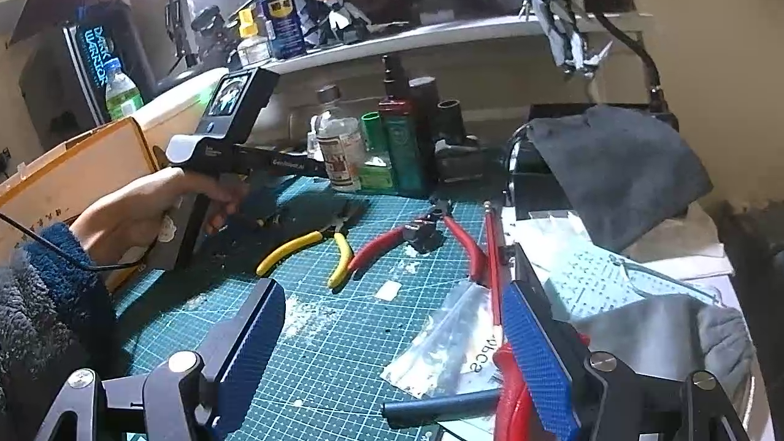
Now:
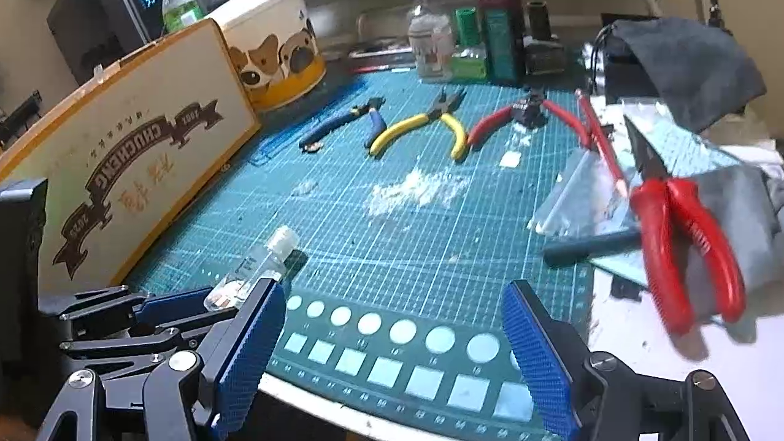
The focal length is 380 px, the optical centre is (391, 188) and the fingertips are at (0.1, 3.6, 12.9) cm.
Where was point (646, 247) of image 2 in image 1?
[500, 417]
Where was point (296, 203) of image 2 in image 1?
[184, 318]
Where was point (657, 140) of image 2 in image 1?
[563, 265]
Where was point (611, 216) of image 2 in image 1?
[479, 369]
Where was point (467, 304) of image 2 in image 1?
out of view
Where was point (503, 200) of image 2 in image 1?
[366, 340]
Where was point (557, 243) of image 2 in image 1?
[404, 400]
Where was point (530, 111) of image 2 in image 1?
[422, 232]
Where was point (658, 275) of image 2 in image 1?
out of view
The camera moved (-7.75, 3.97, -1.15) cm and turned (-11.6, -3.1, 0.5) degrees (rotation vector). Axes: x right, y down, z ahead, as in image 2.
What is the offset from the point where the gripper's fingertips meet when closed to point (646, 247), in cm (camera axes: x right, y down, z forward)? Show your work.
In image 1: (500, 417)
Lens distortion: too large to triangulate
Depth by eye ≈ 16.4 cm
Right of the camera ≈ 13.3 cm
Down from the camera ≈ 3.1 cm
From the fingertips = (right, down, depth) - fingertips = (13.3, 3.1, 16.4) - (0.1, 3.6, 12.9) = (13.2, -0.5, 3.5) cm
Would the fingertips close on that exact spot? no
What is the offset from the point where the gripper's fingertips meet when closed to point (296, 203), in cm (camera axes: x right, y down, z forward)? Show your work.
In image 1: (184, 318)
Lens distortion: too large to triangulate
Depth by eye ≈ 30.3 cm
Right of the camera ≈ -7.8 cm
Down from the camera ≈ 1.2 cm
From the fingertips = (right, down, depth) - fingertips = (-7.8, 1.2, 30.3) - (0.1, 3.6, 12.9) = (-7.9, -2.4, 17.4) cm
Would the fingertips close on that exact spot? no
